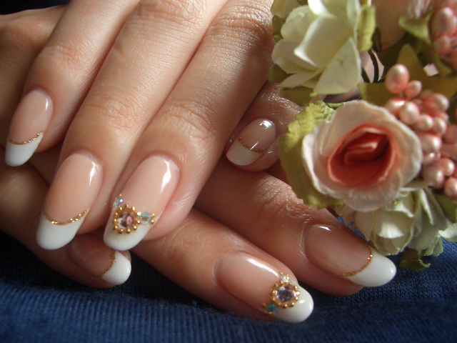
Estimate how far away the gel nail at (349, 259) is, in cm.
11.2
